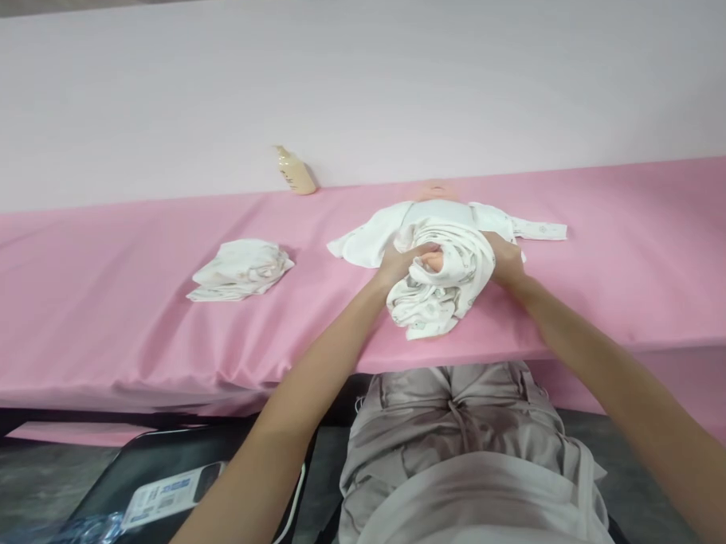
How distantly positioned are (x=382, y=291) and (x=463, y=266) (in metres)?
0.120

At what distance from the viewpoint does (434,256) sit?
0.268 metres

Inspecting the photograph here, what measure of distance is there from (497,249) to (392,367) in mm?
244

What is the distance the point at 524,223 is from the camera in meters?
0.444

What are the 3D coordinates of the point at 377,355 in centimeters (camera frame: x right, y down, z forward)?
(1.9, 14.4, 33.0)

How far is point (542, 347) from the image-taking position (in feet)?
0.870

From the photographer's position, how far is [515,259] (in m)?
0.290

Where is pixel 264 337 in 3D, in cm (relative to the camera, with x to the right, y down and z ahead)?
(-13.6, 12.6, 41.5)

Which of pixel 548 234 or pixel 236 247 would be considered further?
pixel 236 247

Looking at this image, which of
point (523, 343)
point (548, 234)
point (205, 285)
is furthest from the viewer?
point (205, 285)

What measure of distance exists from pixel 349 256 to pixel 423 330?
0.291m

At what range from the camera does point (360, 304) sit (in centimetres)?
32.6

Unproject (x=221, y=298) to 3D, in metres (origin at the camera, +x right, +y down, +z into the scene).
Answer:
(-0.234, 0.062, 0.520)

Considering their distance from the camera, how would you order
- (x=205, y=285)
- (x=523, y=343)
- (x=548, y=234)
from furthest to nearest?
(x=205, y=285) → (x=548, y=234) → (x=523, y=343)

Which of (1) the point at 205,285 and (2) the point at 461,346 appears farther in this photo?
(1) the point at 205,285

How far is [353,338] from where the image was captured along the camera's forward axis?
1.045 ft

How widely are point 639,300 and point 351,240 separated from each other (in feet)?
1.692

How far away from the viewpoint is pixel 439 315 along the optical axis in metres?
0.302

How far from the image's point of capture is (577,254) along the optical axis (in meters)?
0.376

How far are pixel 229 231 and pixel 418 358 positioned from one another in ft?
2.182

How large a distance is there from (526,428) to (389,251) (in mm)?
397

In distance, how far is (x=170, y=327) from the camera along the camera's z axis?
49.4cm

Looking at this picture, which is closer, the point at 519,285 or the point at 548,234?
the point at 519,285
